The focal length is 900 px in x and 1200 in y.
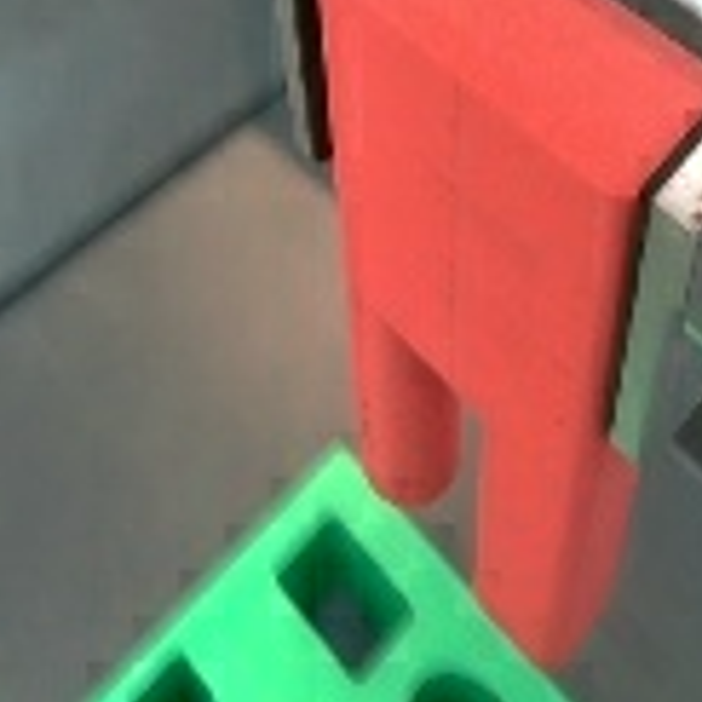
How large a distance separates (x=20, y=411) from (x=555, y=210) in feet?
1.427

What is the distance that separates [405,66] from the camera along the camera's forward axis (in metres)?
0.127

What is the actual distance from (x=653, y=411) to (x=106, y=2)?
1.637ft

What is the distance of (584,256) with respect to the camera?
0.371 feet

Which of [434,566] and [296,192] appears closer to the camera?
[434,566]

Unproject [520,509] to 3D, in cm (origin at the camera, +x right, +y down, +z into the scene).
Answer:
(3.0, 2.1, 15.5)

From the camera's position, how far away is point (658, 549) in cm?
43.5

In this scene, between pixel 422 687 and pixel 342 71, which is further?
pixel 422 687

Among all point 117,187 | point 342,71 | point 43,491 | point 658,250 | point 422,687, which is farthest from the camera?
point 117,187

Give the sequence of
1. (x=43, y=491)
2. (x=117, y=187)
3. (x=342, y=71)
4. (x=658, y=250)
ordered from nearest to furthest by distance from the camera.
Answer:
(x=658, y=250)
(x=342, y=71)
(x=43, y=491)
(x=117, y=187)

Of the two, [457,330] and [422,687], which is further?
[422,687]

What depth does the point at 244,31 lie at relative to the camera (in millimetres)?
602

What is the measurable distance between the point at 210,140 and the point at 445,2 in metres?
0.487

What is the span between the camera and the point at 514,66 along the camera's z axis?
117mm

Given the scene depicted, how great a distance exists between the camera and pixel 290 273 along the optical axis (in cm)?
53.5

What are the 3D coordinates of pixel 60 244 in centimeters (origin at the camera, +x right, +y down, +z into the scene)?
(-16.9, -4.6, 55.0)

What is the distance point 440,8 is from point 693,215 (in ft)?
0.137

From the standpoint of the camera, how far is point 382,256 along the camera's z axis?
0.508 ft

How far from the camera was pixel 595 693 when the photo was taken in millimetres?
400

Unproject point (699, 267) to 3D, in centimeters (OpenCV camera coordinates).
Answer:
(4.1, -0.7, 10.2)

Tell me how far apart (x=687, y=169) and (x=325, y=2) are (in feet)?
0.196

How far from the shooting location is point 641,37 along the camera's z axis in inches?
4.56

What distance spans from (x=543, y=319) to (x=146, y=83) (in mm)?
485
